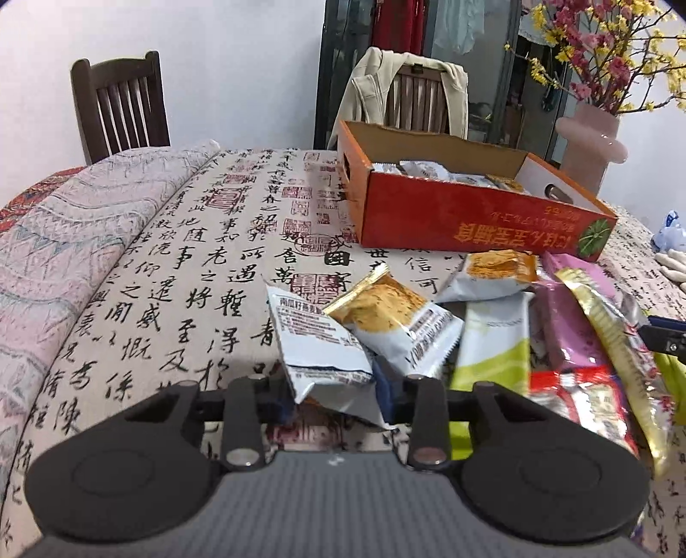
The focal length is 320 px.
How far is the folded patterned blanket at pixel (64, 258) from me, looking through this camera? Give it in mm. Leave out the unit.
212
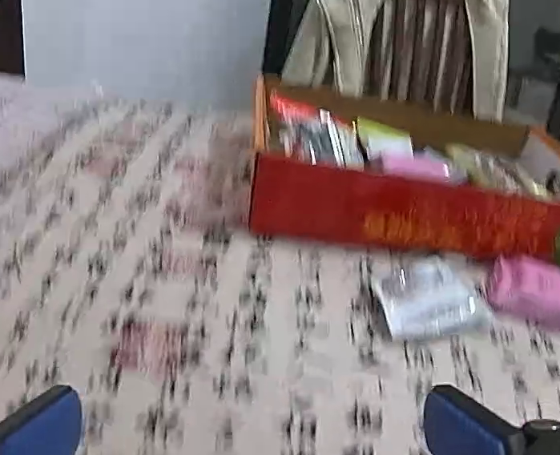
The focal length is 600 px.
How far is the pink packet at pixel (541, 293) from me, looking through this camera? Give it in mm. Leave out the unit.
413
